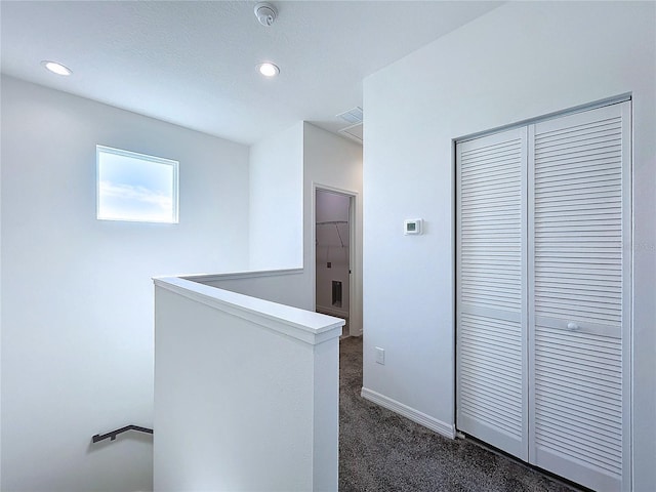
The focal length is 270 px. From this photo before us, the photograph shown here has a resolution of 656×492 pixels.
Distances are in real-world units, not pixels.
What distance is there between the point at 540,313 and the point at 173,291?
220cm

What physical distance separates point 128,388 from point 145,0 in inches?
142

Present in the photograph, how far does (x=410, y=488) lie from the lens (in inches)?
57.1

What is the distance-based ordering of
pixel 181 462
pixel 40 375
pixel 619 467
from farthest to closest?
pixel 40 375 → pixel 181 462 → pixel 619 467

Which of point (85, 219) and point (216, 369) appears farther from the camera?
point (85, 219)

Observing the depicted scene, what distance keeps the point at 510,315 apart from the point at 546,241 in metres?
0.48

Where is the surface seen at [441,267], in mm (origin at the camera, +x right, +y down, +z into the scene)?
(785, 146, 1901)

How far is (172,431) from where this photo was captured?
5.98 ft

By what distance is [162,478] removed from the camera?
80.7 inches

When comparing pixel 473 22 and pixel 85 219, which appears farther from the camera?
pixel 85 219

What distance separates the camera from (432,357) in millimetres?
1946

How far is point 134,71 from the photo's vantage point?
2.34m

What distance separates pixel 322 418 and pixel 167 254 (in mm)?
3259

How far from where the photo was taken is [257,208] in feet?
13.3

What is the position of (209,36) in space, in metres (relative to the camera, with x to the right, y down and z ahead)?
(-0.84, -1.48, 1.94)

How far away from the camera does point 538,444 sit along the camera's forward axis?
1544 mm

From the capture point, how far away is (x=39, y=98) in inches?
102

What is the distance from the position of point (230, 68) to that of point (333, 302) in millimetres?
3918

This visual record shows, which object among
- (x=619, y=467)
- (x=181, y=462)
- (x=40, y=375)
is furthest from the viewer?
(x=40, y=375)

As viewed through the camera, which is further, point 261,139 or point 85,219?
point 261,139

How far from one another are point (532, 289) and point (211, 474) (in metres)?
2.00

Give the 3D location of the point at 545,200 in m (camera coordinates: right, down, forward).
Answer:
(1.22, -0.26, 1.54)

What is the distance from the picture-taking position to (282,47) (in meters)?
2.03
